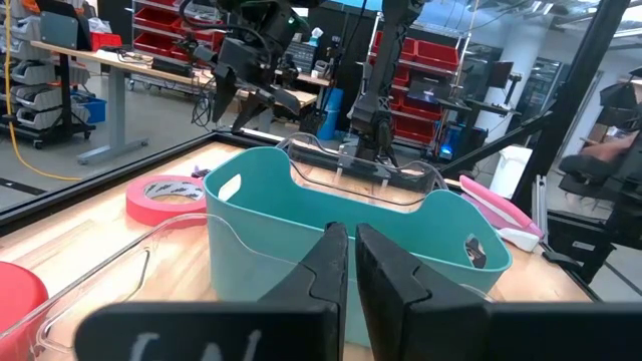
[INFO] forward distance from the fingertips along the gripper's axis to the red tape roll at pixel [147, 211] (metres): 0.273
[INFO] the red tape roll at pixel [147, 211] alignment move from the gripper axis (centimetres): 23.3 left, then 11.6 down
